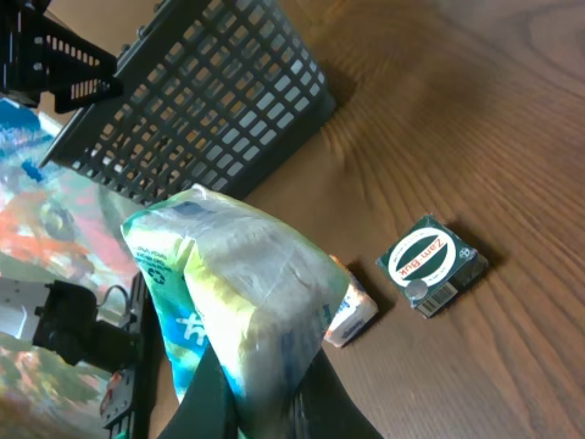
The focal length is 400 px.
Compare the depth of the surface at (21, 376) and the surface at (133, 33). Which is farther?
the surface at (21, 376)
Distance from camera to the packet at (228, 281): does it exceed 200 mm?
no
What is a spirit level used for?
Checking whether a surface is level
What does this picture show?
A gripper holds a shiny, crinkled packet above a brown wooden surface, with small boxes and a dark plastic basket nearby.
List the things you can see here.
There is a shiny white and teal packet, a small dark green box, another small box partly hidden, a dark plastic basket, and black gripper fingers on a wooden surface.
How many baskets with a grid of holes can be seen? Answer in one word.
One
What's the distance from my viewpoint to the surface at (223, 189)?
642 mm
